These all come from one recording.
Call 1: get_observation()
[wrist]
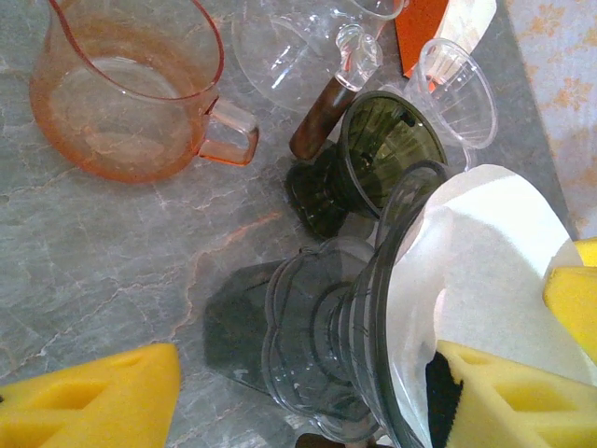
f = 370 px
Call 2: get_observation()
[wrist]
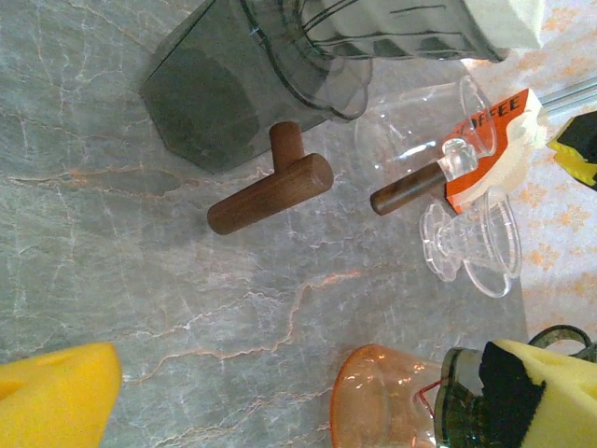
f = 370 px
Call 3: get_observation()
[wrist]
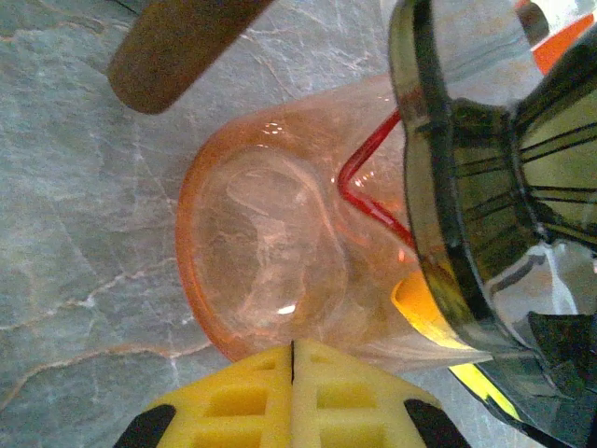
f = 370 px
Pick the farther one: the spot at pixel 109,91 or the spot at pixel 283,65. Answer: The spot at pixel 283,65 is the farther one.
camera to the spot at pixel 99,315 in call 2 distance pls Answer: I'd say 17.8 cm.
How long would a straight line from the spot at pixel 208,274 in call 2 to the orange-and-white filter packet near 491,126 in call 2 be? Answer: My estimate is 31.1 cm.
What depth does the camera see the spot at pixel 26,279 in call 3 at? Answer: It's roughly 9.3 cm from the lens.
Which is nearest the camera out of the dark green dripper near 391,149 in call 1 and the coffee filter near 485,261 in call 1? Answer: Pretty sure it's the coffee filter.
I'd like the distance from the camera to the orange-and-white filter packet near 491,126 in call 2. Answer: The camera is 36.1 cm from the orange-and-white filter packet near 491,126 in call 2.
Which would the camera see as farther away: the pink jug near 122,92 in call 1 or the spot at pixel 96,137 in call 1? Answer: The spot at pixel 96,137 in call 1 is more distant.
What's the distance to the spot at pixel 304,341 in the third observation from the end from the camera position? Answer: 16.8 cm from the camera.
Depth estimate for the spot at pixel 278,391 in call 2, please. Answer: Close to 24.5 cm.
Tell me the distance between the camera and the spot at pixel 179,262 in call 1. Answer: The spot at pixel 179,262 in call 1 sits about 24.4 cm away.
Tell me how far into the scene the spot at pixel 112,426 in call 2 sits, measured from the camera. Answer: I'd say 17.2 cm.
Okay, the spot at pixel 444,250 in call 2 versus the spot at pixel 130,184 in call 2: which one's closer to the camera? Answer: Pretty sure it's the spot at pixel 130,184 in call 2.
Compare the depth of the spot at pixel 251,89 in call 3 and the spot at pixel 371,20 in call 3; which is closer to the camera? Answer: Pretty sure it's the spot at pixel 251,89 in call 3.
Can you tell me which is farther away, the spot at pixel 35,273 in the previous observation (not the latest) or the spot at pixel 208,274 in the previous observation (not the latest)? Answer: The spot at pixel 208,274 in the previous observation (not the latest) sits farther back.
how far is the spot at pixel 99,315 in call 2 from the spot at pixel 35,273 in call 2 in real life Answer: Looks like 3.4 cm.
